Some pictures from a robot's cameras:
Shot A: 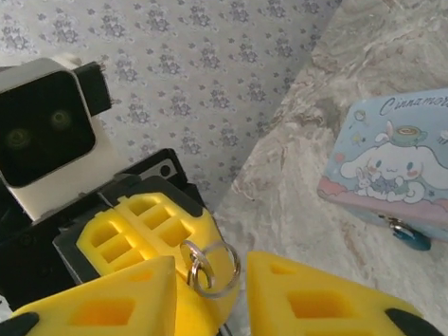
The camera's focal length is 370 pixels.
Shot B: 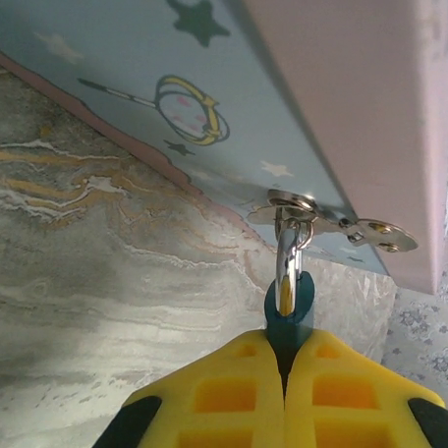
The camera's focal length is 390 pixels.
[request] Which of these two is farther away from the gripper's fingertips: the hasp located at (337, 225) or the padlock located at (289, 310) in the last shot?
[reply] hasp
